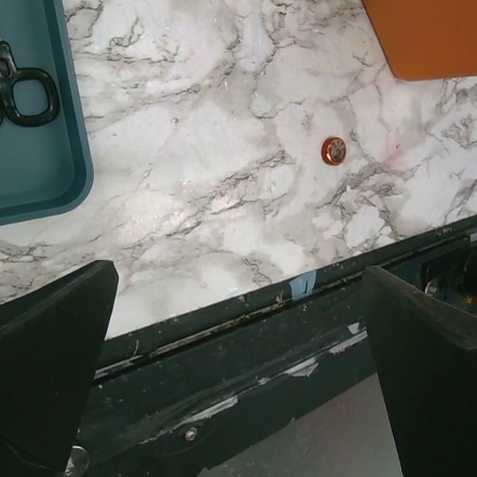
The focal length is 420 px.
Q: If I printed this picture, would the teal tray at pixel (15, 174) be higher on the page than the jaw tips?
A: Yes.
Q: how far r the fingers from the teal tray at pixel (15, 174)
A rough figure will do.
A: 18 cm away.
